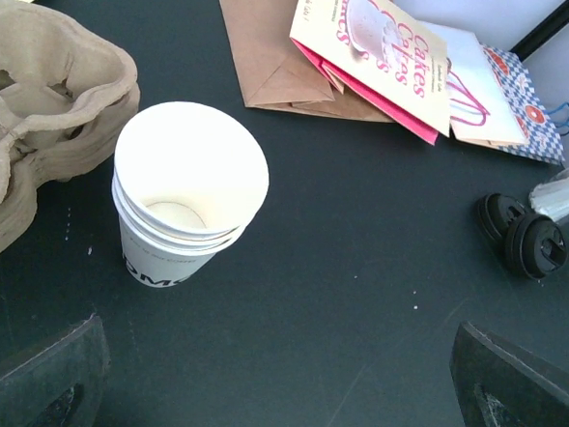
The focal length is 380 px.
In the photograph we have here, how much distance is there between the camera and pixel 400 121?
1.726 ft

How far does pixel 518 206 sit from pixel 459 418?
31.6cm

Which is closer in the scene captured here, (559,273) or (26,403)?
(26,403)

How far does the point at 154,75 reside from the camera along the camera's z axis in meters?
0.42

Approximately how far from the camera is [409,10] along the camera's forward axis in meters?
0.69

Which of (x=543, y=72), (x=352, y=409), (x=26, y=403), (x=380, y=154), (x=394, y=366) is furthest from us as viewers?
(x=543, y=72)

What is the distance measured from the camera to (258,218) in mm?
388

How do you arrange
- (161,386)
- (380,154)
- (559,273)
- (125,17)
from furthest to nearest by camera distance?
(559,273) > (380,154) > (125,17) > (161,386)

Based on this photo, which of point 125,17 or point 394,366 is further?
point 125,17

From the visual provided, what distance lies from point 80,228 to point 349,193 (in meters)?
0.29

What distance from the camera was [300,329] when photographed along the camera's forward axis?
35.2 centimetres

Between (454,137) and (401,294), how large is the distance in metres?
0.32

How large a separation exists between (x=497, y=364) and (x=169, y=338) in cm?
27.2

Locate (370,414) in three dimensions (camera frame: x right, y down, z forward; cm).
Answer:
(7.8, 18.2, 34.2)

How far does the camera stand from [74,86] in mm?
268

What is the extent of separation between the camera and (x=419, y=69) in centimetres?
57.0

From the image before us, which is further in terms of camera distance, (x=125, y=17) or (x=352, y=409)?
(x=125, y=17)

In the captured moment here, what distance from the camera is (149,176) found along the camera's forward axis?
26.6 centimetres

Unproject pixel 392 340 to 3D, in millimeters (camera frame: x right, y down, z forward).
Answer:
(111, 130, 389)

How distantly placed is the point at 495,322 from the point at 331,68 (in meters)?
0.37

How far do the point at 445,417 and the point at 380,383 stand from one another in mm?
80

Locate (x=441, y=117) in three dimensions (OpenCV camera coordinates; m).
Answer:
(0.228, -0.140, 0.552)

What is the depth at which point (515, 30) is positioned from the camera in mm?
804
